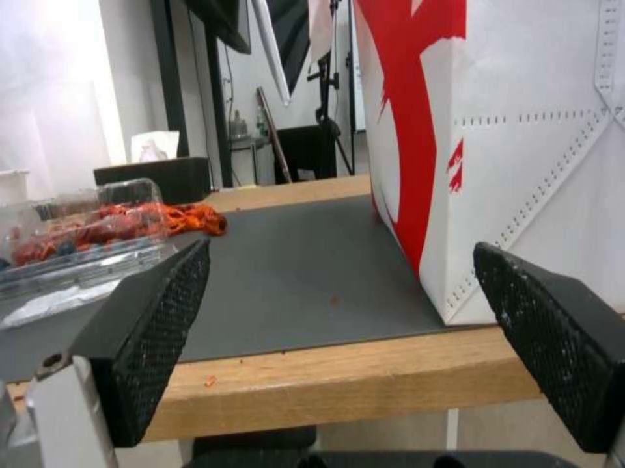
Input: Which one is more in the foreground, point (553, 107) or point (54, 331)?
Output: Point (553, 107).
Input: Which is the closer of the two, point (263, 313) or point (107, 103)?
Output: Point (263, 313).
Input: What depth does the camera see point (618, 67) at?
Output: 183 millimetres.
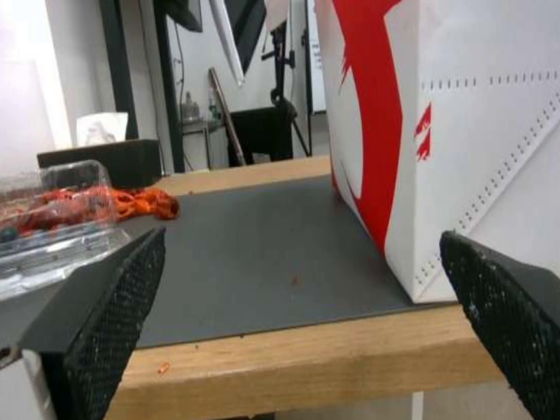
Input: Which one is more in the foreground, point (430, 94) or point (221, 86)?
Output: Point (430, 94).
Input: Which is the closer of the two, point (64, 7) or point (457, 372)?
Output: Point (457, 372).
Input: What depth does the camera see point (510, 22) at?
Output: 182 millimetres.
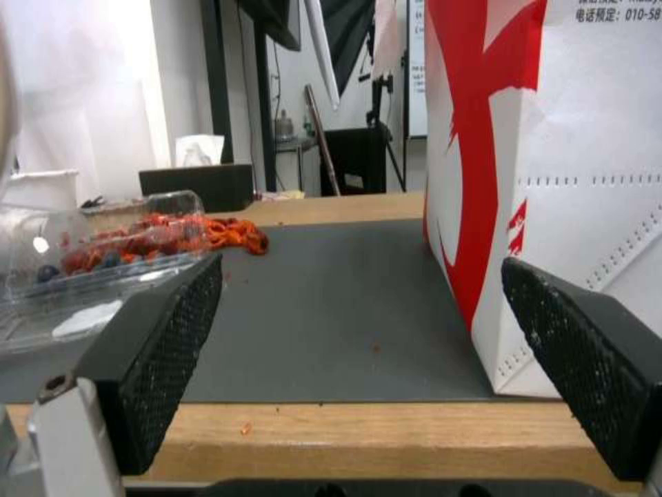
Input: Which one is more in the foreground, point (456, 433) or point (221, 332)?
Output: Point (456, 433).
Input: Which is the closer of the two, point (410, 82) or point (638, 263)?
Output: Point (638, 263).
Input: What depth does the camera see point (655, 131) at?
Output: 170 millimetres.
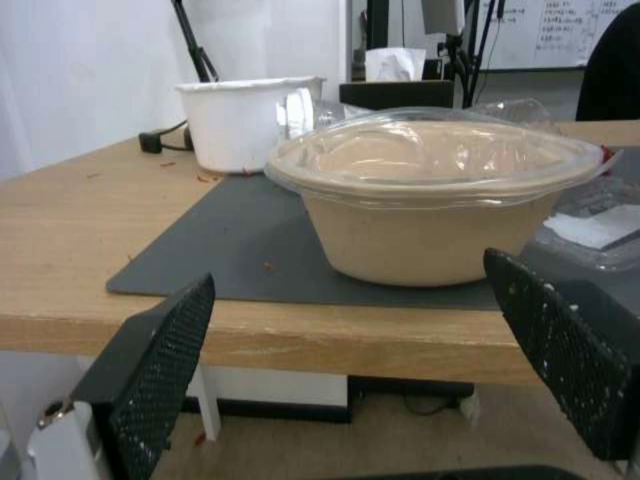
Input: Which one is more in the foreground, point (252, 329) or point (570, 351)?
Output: Point (570, 351).
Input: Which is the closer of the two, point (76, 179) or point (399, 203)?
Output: Point (399, 203).
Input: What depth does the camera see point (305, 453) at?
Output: 1017 millimetres.
